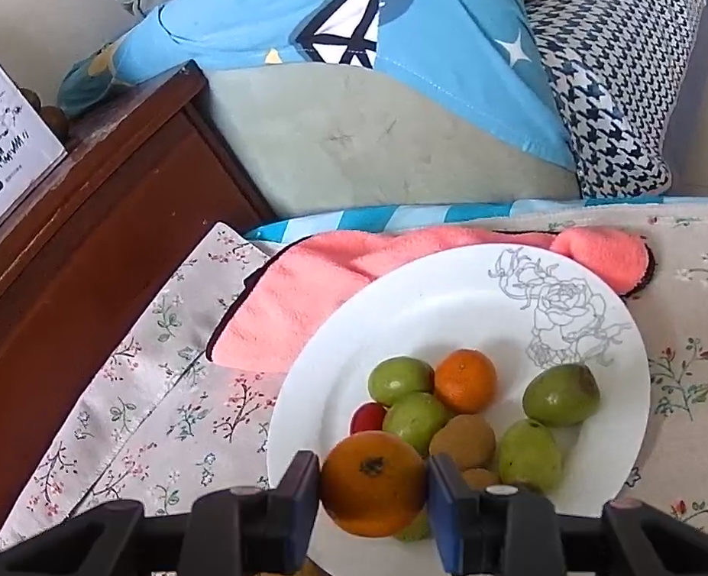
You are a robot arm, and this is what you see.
Work out which of the spot at <472, 319> and the spot at <194, 69> is closer to the camera.

the spot at <472, 319>

Is the camera closer to the spot at <530, 442> than to the spot at <191, 72>?

yes

Is it the spot at <276, 302> or the spot at <697, 483> that's farther from the camera?

the spot at <276, 302>

What's the range from the camera to the spot at <644, 59>? Round it. Spell it out.

twenty-two inches

Roughly how far is the spot at <194, 69> from the spot at <530, 442> in the actual scene? Round it. Spell it out.

seventeen inches

Find the distance between the spot at <191, 72> and the spot at <644, 59>. Round it. Spell it out.

nineteen inches

